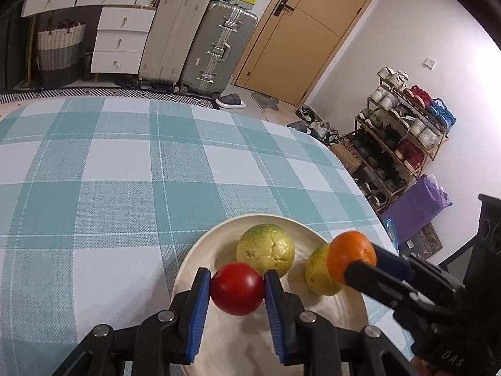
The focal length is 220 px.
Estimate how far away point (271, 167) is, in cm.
36.1
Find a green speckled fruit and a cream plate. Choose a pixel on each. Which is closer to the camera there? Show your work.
Green speckled fruit: at (265, 246), depth ≈ 18.6 cm
Cream plate: at (236, 373), depth ≈ 15.1 cm
Compare the depths: 15.1 < 18.6
Answer: cream plate
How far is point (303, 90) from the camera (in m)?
2.350
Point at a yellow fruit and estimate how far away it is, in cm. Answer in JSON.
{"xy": [318, 280], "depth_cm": 21.6}
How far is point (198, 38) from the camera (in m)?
1.162
